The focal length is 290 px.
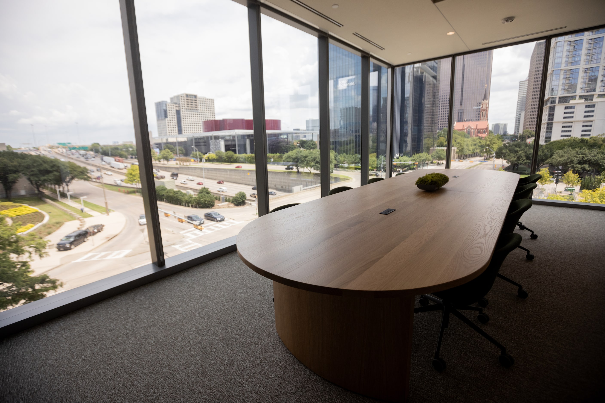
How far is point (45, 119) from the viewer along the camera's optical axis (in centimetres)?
247

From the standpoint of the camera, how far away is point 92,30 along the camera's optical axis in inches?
103

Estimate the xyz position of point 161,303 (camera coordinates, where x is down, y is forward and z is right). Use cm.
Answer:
(94, 265, -130)

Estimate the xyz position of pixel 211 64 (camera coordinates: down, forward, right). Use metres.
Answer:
(-1.75, 3.68, -1.17)

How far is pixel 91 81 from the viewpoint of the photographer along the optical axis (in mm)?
2662

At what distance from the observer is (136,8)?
2791 mm

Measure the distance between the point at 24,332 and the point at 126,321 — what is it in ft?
2.43

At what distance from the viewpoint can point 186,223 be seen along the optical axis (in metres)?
3.55

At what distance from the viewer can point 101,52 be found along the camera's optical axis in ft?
8.80

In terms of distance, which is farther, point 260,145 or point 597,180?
point 597,180

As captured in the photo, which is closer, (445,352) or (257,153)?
(445,352)

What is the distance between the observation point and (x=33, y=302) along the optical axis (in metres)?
2.47

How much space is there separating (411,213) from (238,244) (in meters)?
1.42

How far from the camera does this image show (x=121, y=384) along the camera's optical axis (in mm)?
1762

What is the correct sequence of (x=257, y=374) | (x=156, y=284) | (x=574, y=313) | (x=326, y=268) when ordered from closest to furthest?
(x=326, y=268), (x=257, y=374), (x=574, y=313), (x=156, y=284)

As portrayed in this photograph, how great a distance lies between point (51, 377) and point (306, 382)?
5.33 ft

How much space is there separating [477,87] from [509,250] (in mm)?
6067

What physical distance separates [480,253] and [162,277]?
302 cm

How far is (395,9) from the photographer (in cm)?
405

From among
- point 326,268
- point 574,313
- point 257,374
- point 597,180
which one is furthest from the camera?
point 597,180

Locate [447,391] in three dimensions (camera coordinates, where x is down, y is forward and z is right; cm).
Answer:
(109, 164, 83)

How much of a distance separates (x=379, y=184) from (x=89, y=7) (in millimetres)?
3596

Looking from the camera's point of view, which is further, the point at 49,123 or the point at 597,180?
the point at 597,180
